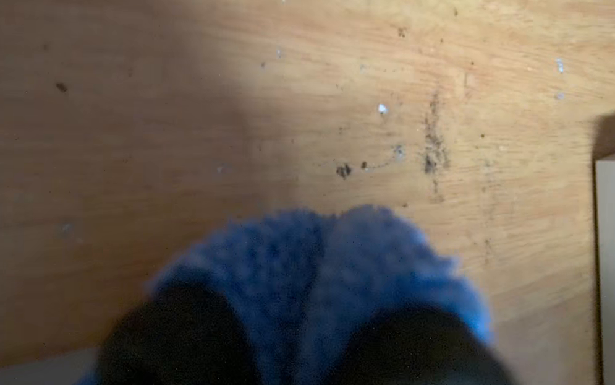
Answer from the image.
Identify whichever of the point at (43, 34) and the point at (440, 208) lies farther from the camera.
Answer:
the point at (440, 208)
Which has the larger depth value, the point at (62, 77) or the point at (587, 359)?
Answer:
the point at (587, 359)
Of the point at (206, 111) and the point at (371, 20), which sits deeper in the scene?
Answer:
the point at (371, 20)
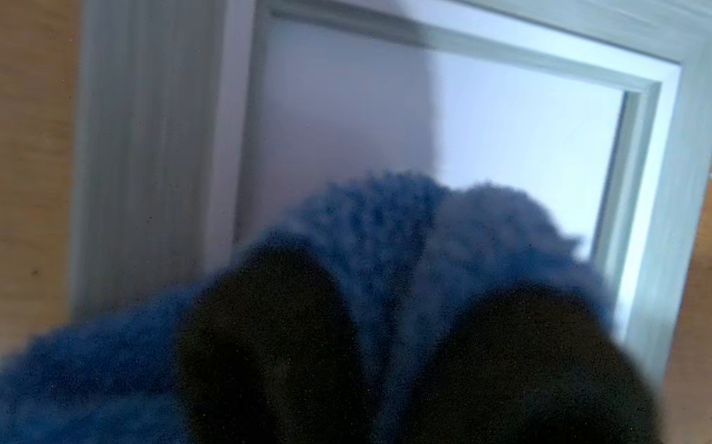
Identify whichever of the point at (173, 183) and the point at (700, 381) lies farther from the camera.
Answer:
the point at (700, 381)
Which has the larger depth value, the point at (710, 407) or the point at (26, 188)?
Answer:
the point at (710, 407)
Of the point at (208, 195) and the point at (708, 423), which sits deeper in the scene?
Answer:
the point at (708, 423)
